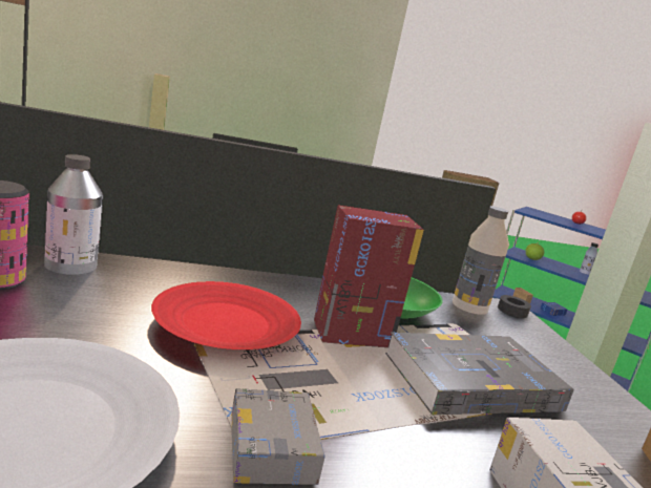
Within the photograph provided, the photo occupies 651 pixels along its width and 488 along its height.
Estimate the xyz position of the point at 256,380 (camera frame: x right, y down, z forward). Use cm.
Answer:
(-7.4, 14.7, 57.8)

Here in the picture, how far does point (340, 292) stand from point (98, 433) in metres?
0.317

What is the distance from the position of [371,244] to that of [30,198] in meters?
0.680

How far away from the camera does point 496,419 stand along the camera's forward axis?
0.600 m

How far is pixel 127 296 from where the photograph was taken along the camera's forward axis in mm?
707

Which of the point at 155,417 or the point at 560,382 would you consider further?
the point at 560,382

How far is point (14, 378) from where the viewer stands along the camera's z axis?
49.7 centimetres

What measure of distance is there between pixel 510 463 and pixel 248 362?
29.0 cm

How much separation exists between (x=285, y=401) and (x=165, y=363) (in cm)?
15.5

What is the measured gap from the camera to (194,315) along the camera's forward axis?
2.238ft

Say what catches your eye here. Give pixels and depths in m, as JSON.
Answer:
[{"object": "book", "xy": [476, 375], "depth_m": 0.620}, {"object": "box", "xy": [275, 438], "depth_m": 0.448}, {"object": "plate", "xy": [29, 435], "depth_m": 0.435}]

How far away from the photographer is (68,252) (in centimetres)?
72.5

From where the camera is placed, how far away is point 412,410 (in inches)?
22.85

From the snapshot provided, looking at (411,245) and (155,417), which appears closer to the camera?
(155,417)

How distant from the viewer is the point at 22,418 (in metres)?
0.452

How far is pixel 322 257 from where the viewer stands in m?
1.126

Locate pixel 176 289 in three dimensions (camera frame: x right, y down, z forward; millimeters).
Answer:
(-197, 60, 714)
